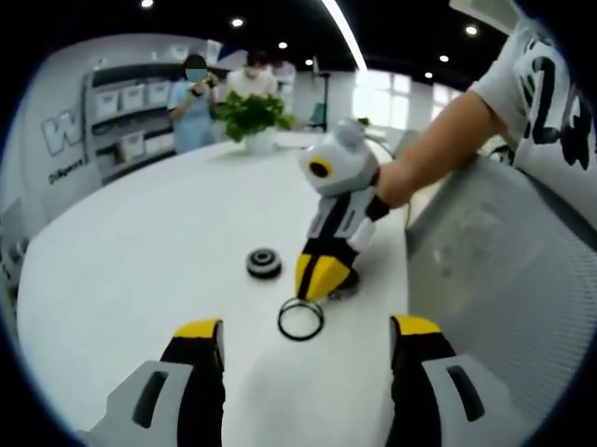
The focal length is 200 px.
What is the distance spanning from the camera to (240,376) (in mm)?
127

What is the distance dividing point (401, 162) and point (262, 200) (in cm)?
28.7

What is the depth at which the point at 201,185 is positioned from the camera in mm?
499

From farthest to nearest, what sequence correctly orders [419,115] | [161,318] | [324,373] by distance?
[419,115] → [161,318] → [324,373]

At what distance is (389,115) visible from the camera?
12.016ft

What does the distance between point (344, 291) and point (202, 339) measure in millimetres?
155

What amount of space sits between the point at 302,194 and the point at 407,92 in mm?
4804

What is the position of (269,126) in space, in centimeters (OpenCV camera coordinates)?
(-14.7, -44.9, 77.5)

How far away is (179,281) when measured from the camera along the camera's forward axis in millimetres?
211

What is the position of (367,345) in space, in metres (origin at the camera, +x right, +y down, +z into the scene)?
(0.061, 0.111, 0.157)

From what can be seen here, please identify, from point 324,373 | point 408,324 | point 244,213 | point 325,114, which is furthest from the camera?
point 325,114

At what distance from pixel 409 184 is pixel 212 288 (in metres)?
0.28

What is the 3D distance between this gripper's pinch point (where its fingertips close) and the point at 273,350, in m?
0.07

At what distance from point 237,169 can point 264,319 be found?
56.6 cm

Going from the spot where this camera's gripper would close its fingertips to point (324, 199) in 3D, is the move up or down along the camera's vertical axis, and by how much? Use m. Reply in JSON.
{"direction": "up", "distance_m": 0.097}

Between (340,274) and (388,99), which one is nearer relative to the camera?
(340,274)

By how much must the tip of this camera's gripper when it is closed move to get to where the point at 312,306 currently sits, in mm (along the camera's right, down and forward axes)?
(6, 24, 83)

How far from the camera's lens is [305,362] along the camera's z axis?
144 millimetres

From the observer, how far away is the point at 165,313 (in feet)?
0.55

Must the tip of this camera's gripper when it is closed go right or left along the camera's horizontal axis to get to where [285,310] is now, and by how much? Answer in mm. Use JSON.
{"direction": "left", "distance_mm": 21}

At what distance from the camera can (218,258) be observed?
0.25 m

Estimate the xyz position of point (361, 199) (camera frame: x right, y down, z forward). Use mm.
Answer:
(62, -31, 201)

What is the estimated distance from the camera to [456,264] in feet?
0.69

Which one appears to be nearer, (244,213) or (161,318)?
(161,318)

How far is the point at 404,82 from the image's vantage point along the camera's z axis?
3.19 m

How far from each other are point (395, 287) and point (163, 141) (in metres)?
2.70

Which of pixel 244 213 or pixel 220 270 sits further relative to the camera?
pixel 244 213
